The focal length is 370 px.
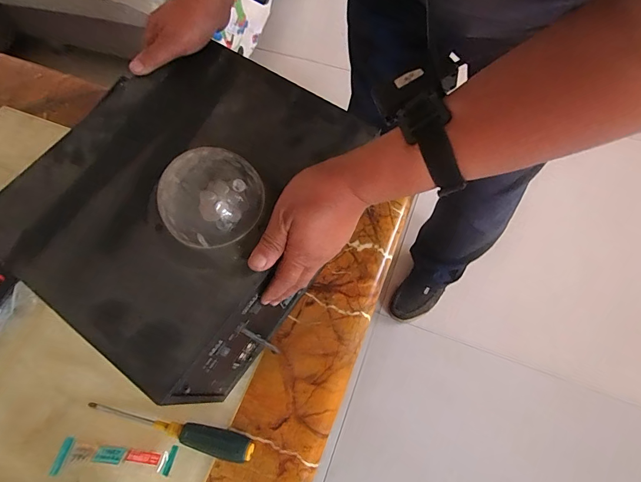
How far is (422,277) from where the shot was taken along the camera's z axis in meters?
0.928

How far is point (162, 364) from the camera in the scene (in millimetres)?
309

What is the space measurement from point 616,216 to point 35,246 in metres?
1.452

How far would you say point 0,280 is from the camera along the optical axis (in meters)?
0.515

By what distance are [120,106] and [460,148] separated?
37.8cm

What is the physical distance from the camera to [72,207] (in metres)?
0.370

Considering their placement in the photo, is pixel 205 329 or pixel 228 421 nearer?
pixel 205 329

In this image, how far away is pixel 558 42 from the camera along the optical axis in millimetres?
228

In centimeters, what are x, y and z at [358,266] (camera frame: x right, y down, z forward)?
(5.5, 3.8, 54.0)

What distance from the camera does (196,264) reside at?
0.341 meters

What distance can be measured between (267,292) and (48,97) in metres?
0.655

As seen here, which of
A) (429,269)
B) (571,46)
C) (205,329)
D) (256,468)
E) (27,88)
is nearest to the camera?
(571,46)

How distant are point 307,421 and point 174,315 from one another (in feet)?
0.779

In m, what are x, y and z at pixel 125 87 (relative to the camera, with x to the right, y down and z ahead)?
(-0.230, -0.181, 0.437)

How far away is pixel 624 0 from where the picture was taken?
0.206 m

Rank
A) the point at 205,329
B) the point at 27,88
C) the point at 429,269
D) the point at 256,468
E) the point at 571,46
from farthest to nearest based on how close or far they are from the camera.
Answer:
the point at 429,269 → the point at 27,88 → the point at 256,468 → the point at 205,329 → the point at 571,46

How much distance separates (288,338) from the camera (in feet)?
1.648

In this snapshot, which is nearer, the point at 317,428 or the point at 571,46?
the point at 571,46

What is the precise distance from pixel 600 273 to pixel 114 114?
125.2 centimetres

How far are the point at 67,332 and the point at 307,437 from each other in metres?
0.368

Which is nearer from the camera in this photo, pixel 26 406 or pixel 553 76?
pixel 553 76

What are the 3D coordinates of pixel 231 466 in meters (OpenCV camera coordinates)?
(-0.109, 0.277, 0.445)

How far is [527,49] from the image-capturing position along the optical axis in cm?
24.6
